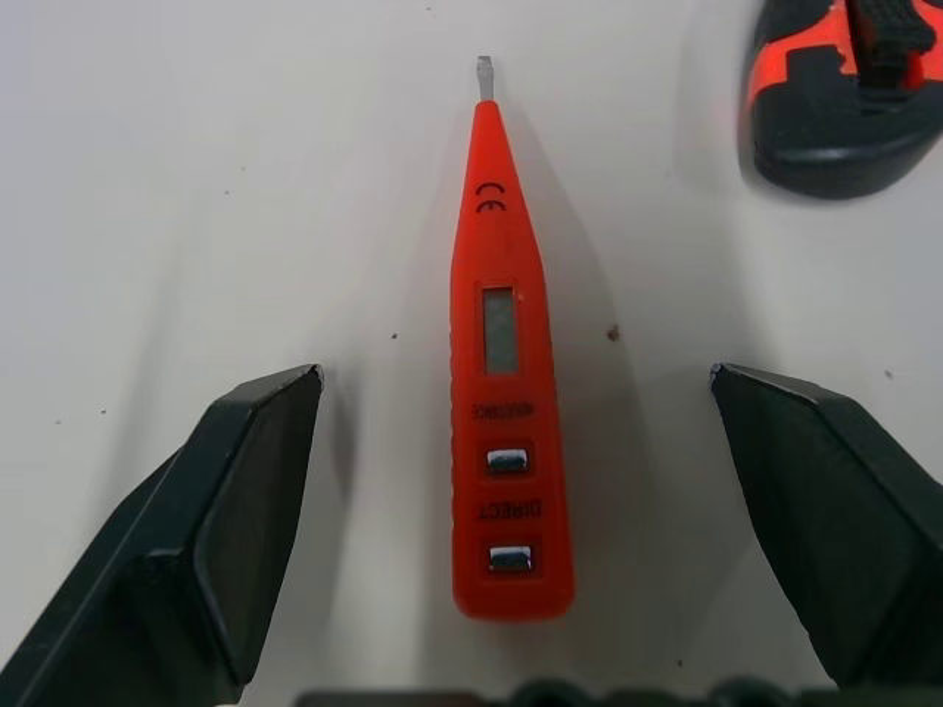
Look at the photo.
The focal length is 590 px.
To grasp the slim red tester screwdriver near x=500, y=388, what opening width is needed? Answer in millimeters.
15mm
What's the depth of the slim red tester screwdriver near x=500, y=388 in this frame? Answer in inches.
3.4in
